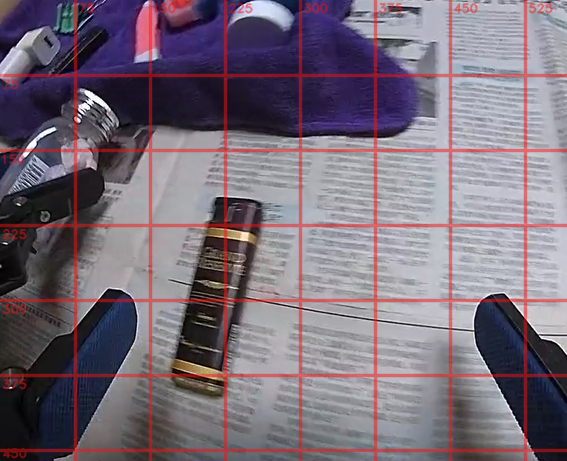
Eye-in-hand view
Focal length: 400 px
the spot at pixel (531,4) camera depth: 19.0 cm
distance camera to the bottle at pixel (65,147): 17.2 cm
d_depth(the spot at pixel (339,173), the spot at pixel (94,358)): 8.6 cm
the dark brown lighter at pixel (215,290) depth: 15.2 cm
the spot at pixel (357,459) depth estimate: 12.4 cm
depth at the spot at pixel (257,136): 19.3 cm
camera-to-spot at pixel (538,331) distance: 12.5 cm
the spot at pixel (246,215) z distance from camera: 16.4 cm
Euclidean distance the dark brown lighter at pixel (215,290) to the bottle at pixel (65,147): 10.3 cm
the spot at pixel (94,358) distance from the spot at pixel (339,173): 12.6 cm
